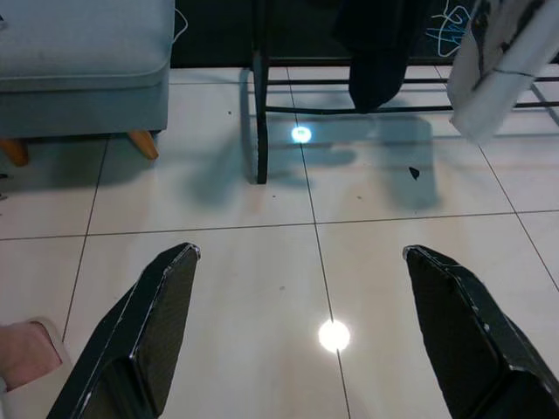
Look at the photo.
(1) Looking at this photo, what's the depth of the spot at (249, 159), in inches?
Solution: 40.1 inches
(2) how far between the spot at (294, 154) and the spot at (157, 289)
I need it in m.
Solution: 0.974 metres
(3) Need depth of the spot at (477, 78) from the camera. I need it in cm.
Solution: 75.6 centimetres
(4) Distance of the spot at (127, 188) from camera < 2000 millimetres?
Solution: yes
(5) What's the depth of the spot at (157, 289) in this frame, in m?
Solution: 0.080 metres
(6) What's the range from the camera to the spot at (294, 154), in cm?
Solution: 103.7 centimetres
